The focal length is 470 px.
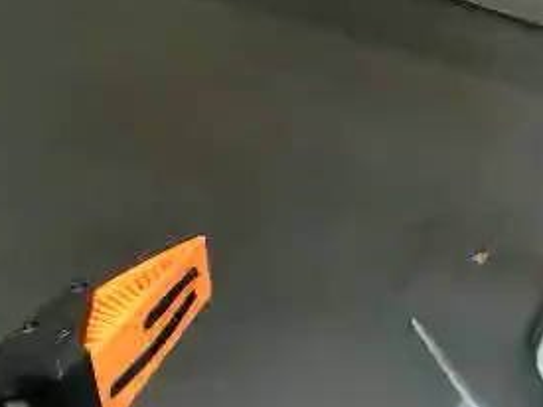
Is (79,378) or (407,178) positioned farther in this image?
(407,178)

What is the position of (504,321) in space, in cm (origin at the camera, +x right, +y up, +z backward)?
(12.1, -6.2, -23.8)

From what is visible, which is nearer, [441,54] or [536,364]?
[441,54]

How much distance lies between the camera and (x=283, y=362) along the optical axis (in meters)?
0.26

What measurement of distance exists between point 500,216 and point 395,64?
0.09 m

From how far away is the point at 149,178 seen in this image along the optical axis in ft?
0.69

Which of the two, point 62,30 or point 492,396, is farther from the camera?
point 492,396

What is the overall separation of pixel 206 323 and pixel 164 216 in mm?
62

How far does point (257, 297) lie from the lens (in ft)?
0.78

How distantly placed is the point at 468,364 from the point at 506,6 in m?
0.19

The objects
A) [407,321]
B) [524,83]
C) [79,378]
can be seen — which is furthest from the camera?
[407,321]

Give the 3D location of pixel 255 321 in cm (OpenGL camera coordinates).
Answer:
(-0.6, -5.6, -24.7)

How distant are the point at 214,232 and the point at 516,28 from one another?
0.500 ft

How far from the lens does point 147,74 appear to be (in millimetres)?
185

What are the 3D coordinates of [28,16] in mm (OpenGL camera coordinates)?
(-84, 66, -178)

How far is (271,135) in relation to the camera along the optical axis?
0.19 m

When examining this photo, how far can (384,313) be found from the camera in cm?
24.0

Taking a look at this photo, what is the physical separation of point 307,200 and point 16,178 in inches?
4.57

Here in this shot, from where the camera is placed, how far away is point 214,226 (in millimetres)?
219

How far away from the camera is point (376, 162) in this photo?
0.20 m

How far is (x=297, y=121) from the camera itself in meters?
0.19

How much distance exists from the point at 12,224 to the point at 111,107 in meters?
0.07

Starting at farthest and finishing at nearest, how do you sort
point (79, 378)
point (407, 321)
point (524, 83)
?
point (407, 321) > point (524, 83) > point (79, 378)
